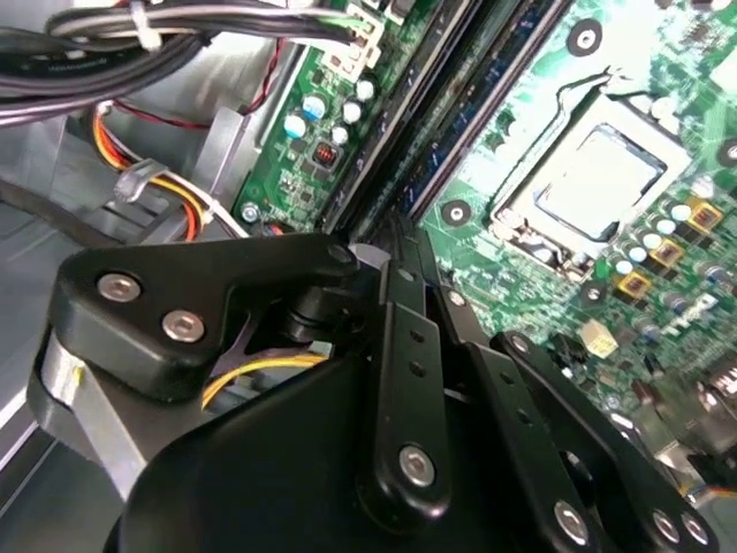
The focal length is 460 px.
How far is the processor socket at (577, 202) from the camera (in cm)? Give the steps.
Actual span ≈ 6.5 cm
Edges: (533, 255), (647, 120)
Span in pixels = √((647 − 533)² + (255 − 120)²) = 177 px
Depth = focal length × actual span ÷ span in pixels = 460 × 6.5 ÷ 177 = 16.9 cm
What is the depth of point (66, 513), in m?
0.168
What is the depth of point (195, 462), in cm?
5.8
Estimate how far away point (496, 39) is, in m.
0.152
